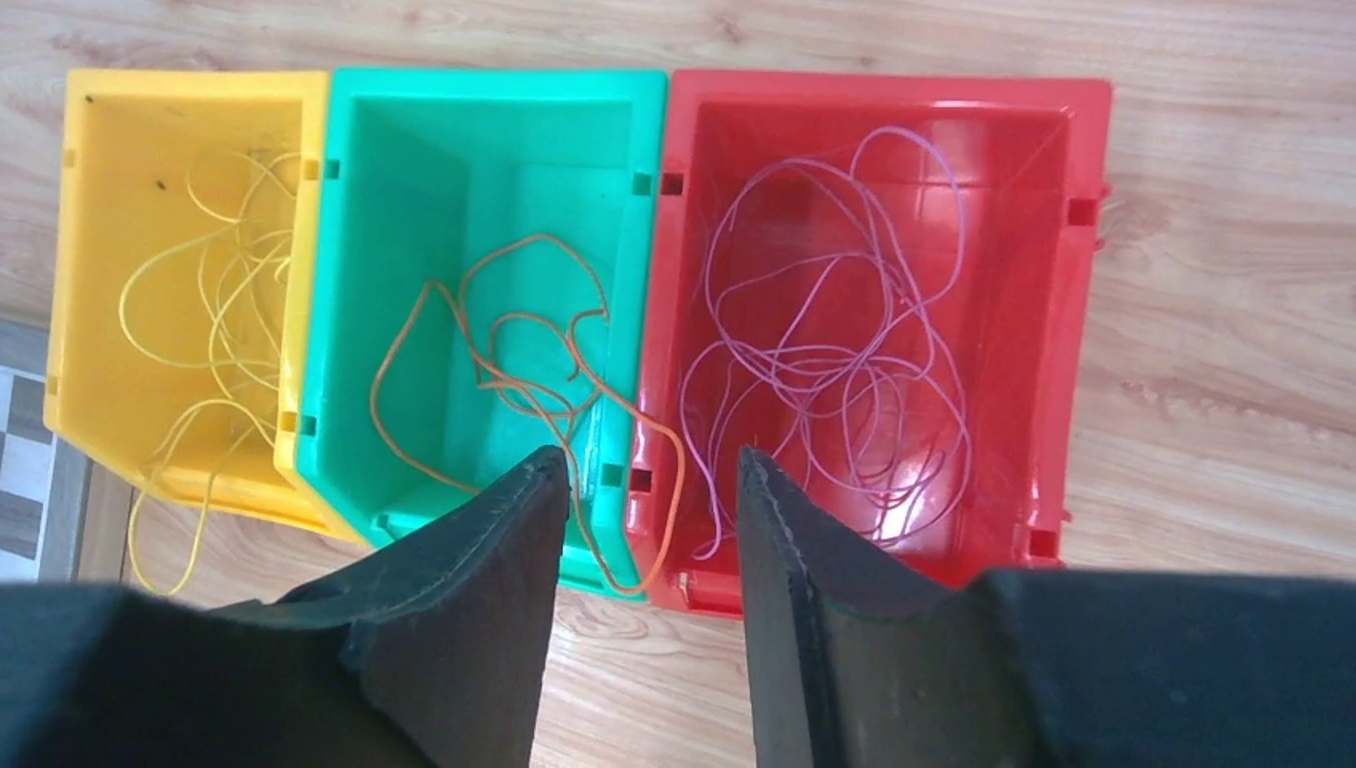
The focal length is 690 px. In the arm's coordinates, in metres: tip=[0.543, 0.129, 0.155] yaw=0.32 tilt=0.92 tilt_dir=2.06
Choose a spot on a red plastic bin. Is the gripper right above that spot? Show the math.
Red plastic bin: at (1019, 128)
Going straight down, the gripper lands at: (700, 443)
Offset right in the picture: about 0.093 m
Offset up in the picture: about 0.088 m
Picture right, in the arm's axes = (cos(yaw), sin(yaw)) = (cos(0.32), sin(0.32)) = (0.949, 0.315)
Picture up, in the arm's axes = (-sin(yaw), cos(yaw)) = (-0.315, 0.949)
Move = offset right * picture right + offset up * picture up = 0.093 * (0.949, 0.315) + 0.088 * (-0.315, 0.949) = (0.061, 0.113) m
Target = tip + move = (0.543, 0.129) + (0.061, 0.113) = (0.604, 0.242) m
Length of the move = sqrt(0.061^2 + 0.113^2) = 0.128 m
Lined up (within 0.02 m)? 0.128 >= 0.02, so no
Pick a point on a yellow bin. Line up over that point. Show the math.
Yellow bin: at (181, 136)
Going straight down, the gripper lands at: (700, 443)
Offset right in the picture: about -0.232 m
Offset up in the picture: about 0.130 m
Picture right, in the arm's axes = (cos(yaw), sin(yaw)) = (cos(0.32), sin(0.32)) = (0.949, 0.315)
Picture up, in the arm's axes = (-sin(yaw), cos(yaw)) = (-0.315, 0.949)
Move = offset right * picture right + offset up * picture up = -0.232 * (0.949, 0.315) + 0.130 * (-0.315, 0.949) = (-0.261, 0.050) m
Target = tip + move = (0.543, 0.129) + (-0.261, 0.050) = (0.282, 0.179) m
Length of the move = sqrt((-0.261)^2 + 0.050^2) = 0.266 m
Lined up before moving (within 0.02 m)? 0.266 >= 0.02, so no
